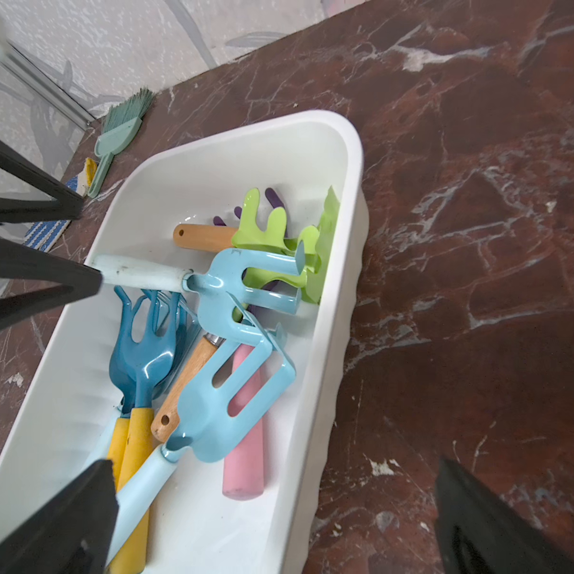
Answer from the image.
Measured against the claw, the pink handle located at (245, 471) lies left.
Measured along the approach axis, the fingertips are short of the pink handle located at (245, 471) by 2.5 inches.
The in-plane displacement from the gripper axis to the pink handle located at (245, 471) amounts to 0.7 inches left and 3.5 inches down.
